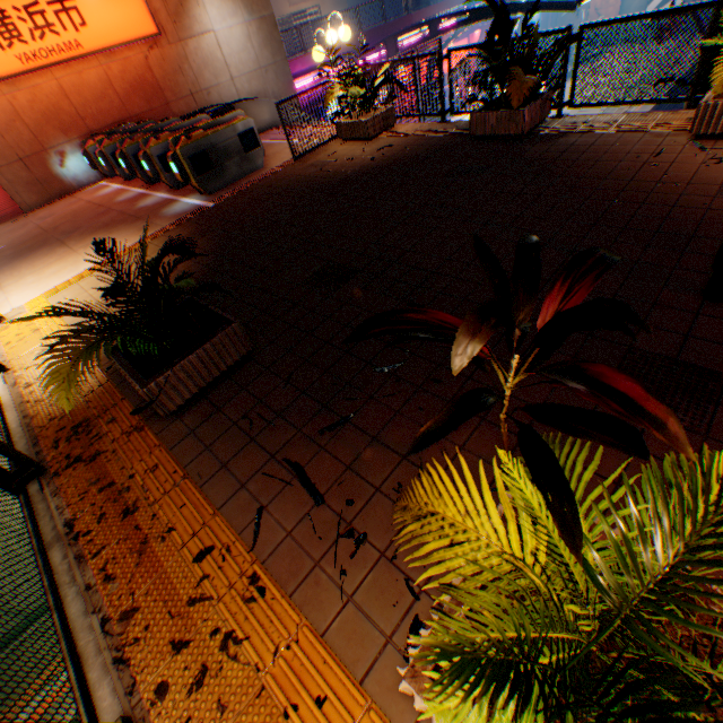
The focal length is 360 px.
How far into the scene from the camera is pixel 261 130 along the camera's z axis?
12070 mm

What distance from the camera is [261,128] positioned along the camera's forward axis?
1205 centimetres

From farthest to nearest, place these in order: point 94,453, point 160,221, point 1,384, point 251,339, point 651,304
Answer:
point 160,221 → point 1,384 → point 251,339 → point 94,453 → point 651,304

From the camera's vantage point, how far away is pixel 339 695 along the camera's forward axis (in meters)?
1.77

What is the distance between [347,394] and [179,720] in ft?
7.10

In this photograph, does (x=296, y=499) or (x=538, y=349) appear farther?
(x=296, y=499)

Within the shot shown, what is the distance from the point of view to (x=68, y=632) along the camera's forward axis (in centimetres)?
226

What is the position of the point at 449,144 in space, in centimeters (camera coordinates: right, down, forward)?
(172, -428, 712)

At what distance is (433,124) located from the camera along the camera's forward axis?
827cm

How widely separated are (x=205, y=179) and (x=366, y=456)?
8.16m

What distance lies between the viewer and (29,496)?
10.4 ft

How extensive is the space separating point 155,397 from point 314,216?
416 cm

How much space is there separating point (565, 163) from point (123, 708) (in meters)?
7.26

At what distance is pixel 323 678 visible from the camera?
1817mm

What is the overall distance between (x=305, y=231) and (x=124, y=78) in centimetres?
1248

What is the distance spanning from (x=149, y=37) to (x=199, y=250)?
11.9 meters

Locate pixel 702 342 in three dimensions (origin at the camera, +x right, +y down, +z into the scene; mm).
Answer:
(2528, -138, 2684)

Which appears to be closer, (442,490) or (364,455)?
(442,490)

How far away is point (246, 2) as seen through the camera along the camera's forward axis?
1424 centimetres

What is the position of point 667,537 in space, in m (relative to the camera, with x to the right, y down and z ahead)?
(0.69, 0.40, 0.82)

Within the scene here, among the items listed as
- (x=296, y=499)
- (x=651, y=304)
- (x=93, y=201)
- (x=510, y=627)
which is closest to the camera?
(x=510, y=627)

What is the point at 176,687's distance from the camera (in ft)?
6.36

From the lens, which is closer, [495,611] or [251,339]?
[495,611]
